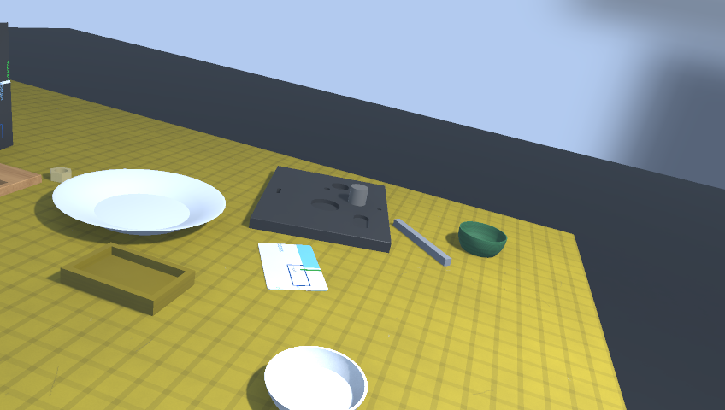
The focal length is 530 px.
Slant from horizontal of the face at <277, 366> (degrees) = 64
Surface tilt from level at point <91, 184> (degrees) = 26
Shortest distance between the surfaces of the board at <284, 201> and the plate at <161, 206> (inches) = 1
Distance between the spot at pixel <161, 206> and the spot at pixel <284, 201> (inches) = 5
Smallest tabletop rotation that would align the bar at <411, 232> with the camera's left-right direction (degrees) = 60
